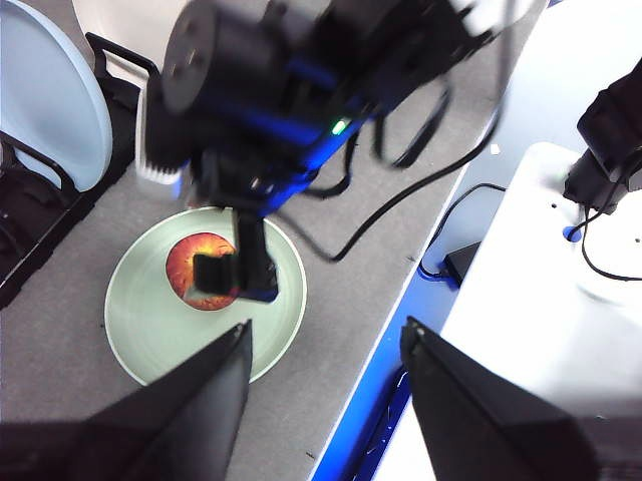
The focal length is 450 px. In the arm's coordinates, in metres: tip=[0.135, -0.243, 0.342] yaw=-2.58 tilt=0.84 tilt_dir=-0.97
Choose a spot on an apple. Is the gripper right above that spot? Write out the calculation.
Apple: pixel (182, 263)
Spot straight below the gripper: (345, 441)
Error right in the image ~ -0.149 m
Error up in the image ~ 0.149 m
Image right, in the arm's axes = (cos(yaw), sin(yaw)) = (cos(-2.58), sin(-2.58)) = (-0.846, -0.533)
Image up, in the arm's axes = (-sin(yaw), cos(yaw)) = (0.533, -0.846)
Move = error right * image right + error up * image up = -0.149 * (-0.846, -0.533) + 0.149 * (0.533, -0.846) = (0.205, -0.047) m
New position = tip + move = (0.135, -0.243) + (0.205, -0.047) = (0.340, -0.290) m
Distance to move = sqrt(0.205**2 + (-0.047)**2) = 0.210 m
Lined up (within 0.02 m)? 0.210 >= 0.02, so no
